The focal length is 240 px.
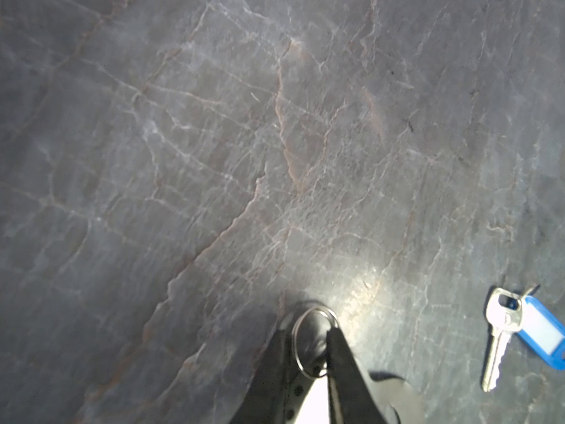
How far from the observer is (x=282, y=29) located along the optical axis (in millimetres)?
105

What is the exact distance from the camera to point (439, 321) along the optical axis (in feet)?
0.39

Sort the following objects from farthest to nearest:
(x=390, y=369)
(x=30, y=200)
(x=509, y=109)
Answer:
(x=509, y=109) → (x=390, y=369) → (x=30, y=200)

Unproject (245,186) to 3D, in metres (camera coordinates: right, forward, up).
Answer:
(-0.015, 0.100, 0.010)

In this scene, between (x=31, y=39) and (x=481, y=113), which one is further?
(x=481, y=113)

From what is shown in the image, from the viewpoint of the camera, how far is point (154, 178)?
0.306ft

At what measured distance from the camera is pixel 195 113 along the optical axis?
9.7cm

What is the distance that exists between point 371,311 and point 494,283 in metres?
0.08

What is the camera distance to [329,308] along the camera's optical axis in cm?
10.6

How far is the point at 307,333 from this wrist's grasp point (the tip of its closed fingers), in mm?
10

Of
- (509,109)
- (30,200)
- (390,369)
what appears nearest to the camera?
(30,200)

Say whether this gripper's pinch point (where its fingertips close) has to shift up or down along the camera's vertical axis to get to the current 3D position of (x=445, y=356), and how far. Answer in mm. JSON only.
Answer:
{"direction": "down", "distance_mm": 21}

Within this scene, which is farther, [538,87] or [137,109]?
[538,87]

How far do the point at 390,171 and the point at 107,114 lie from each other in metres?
0.12

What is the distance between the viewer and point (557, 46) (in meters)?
0.14

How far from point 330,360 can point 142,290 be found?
7.1cm

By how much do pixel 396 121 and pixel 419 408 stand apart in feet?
0.44

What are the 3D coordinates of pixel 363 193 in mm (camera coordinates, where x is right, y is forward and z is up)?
(39, 111, 8)

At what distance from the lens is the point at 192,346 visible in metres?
0.10

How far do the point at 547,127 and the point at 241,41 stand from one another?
0.641 ft

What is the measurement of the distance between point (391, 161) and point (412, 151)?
0.56 inches

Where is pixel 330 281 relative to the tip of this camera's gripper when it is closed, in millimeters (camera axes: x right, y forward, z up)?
(15, 12, 21)

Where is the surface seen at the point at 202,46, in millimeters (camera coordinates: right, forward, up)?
(-32, 98, 62)

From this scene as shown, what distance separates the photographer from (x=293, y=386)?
9.8 cm

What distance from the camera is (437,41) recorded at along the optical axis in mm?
123

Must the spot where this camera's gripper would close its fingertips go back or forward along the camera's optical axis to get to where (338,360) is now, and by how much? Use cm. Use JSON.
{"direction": "back", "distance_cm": 2.0}

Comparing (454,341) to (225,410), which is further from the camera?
(454,341)
